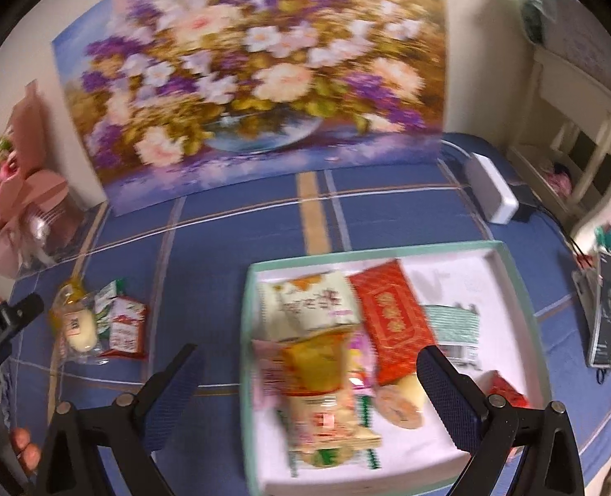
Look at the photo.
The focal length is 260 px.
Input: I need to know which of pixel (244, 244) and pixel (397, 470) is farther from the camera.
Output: pixel (244, 244)
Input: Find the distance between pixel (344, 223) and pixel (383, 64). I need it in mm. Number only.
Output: 236
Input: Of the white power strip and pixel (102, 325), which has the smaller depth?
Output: pixel (102, 325)
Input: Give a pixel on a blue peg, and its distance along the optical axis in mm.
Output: Not in frame
